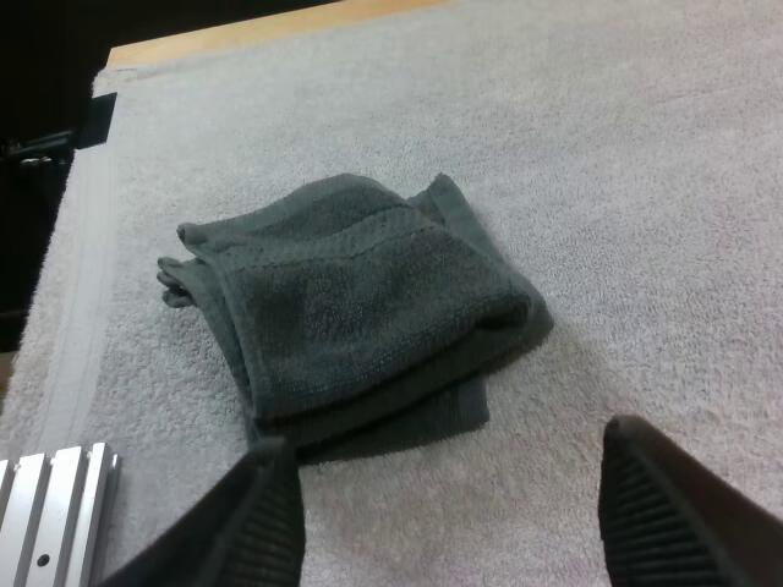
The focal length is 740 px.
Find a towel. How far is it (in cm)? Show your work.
Location: (357, 305)
Edges: (227, 359), (510, 267)
Apparent size = √((510 - 227)² + (359 - 267)²) = 298 px
Physical size ≈ 14.1 cm
Distance from the camera = focal length · physical size / apparent size = 740 · 14.1 / 298 = 35.0 cm
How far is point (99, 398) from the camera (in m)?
0.394
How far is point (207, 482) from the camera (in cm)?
35.1
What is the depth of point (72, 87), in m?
0.630
